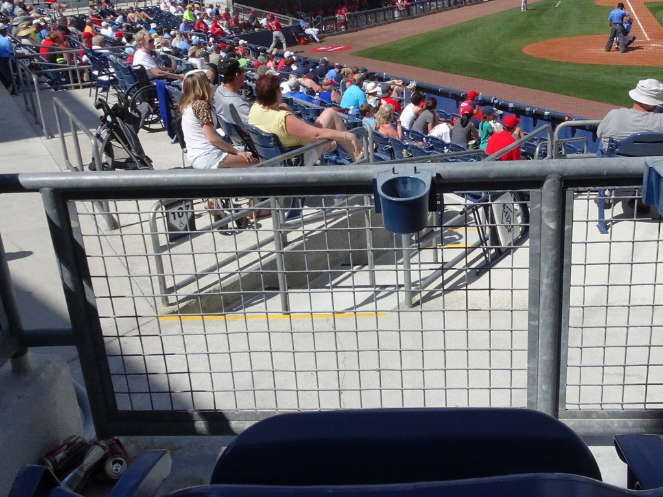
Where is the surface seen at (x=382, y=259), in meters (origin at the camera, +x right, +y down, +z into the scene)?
(0.44, 0.09, 5.94)

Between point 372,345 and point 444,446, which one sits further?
point 372,345

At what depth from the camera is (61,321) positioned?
4902mm

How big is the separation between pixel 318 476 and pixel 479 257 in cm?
286

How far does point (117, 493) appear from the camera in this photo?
1.37 metres

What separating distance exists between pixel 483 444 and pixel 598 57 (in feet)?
83.2

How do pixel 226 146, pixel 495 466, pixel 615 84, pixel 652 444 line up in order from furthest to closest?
pixel 615 84 > pixel 226 146 > pixel 652 444 > pixel 495 466

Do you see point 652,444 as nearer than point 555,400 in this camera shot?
Yes

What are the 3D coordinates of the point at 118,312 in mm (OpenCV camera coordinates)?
(-1430, 425, 4905)

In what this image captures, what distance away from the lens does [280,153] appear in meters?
6.16

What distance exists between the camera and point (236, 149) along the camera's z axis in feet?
20.8

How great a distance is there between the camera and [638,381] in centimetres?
339

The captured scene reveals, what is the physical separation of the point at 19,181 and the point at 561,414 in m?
1.76

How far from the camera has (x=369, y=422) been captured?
118cm

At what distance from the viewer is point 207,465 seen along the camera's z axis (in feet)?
7.59

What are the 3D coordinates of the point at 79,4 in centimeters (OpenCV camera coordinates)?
(-981, -961, 2807)

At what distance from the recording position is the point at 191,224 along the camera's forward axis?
18.5 feet

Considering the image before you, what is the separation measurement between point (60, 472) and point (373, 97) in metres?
11.9

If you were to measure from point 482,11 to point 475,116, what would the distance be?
99.4 feet

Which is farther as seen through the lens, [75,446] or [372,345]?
[372,345]

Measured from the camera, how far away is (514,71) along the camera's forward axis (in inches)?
882

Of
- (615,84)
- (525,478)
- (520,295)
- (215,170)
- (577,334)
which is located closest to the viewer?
(525,478)

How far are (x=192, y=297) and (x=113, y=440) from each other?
0.51m
